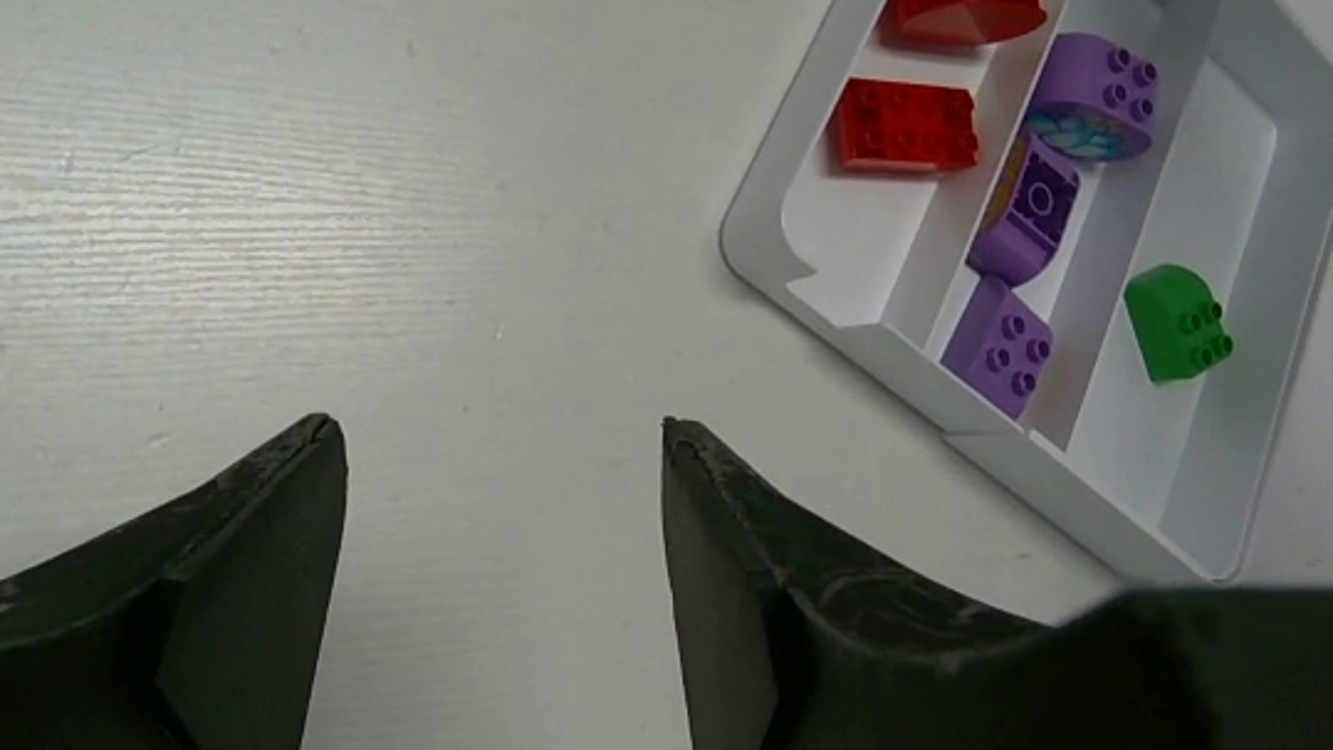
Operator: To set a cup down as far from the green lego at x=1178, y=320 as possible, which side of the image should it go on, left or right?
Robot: Left.
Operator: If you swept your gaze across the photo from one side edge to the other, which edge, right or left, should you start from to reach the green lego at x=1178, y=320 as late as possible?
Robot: Left.
